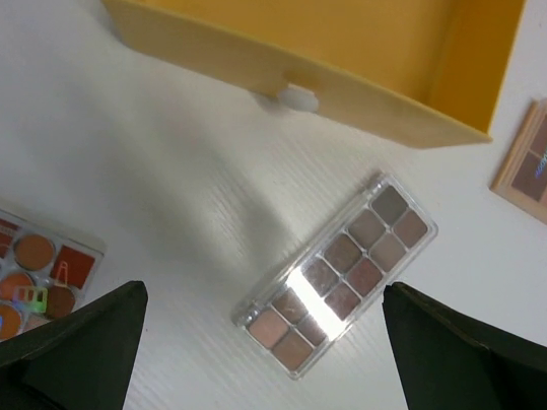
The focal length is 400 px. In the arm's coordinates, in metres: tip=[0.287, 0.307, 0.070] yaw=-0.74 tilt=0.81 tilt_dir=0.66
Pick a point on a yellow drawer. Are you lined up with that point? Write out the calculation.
Yellow drawer: pixel (402, 62)
Where the gripper would land if lowered vertically: (237, 260)
Offset right in the picture ≈ 0.102 m
Offset up in the picture ≈ 0.120 m
Picture right, in the arm's axes = (cos(yaw), sin(yaw)) = (cos(-0.74), sin(-0.74)) = (0.738, -0.674)
Picture up, in the arm's axes = (-sin(yaw), cos(yaw)) = (0.674, 0.738)
Move = offset right × picture right + offset up × picture up = 0.102 × (0.738, -0.674) + 0.120 × (0.674, 0.738) = (0.156, 0.020) m
New position = tip + move = (0.287, 0.307) + (0.156, 0.020) = (0.443, 0.327) m
Length of the move = √(0.156² + 0.020²) = 0.157 m
Lined up (within 0.02 m)? 0.157 ≥ 0.02, so no
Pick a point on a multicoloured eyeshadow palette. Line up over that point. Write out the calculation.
Multicoloured eyeshadow palette: pixel (18, 275)
Where the gripper would land if lowered vertically: (237, 260)
Offset right in the picture ≈ -0.116 m
Offset up in the picture ≈ -0.005 m
Picture right, in the arm's axes = (cos(yaw), sin(yaw)) = (cos(-0.74), sin(-0.74)) = (0.738, -0.674)
Picture up, in the arm's axes = (-sin(yaw), cos(yaw)) = (0.674, 0.738)
Move = offset right × picture right + offset up × picture up = -0.116 × (0.738, -0.674) + (-0.005) × (0.674, 0.738) = (-0.089, 0.074) m
New position = tip + move = (0.287, 0.307) + (-0.089, 0.074) = (0.198, 0.381) m
Length of the move = √((-0.089)² + 0.074²) = 0.116 m
Already lined up (within 0.02 m)? 0.116 ≥ 0.02, so no
